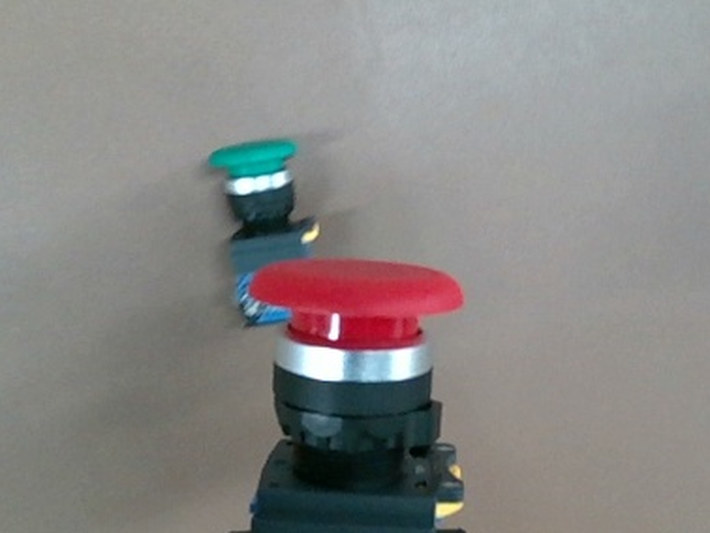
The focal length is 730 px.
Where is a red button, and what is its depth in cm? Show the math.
Location: (354, 304)
Opposite edges: (275, 304), (461, 304)
Span in pixels = 461 − 275 = 186 px
True span ≈ 3.4 cm
Depth = focal length × true span / span in pixels = 730 × 3.4 / 186 = 13.3 cm
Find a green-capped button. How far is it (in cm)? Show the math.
Location: (258, 158)
Opposite edges: (211, 163), (293, 154)
Span in pixels = √((293 − 211)² + (163 − 154)²) = 82 px
True span ≈ 3.5 cm
Depth = focal length × true span / span in pixels = 730 × 3.5 / 82 = 31.2 cm
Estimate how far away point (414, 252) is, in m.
0.347
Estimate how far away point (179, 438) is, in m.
0.364
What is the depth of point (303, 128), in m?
0.330
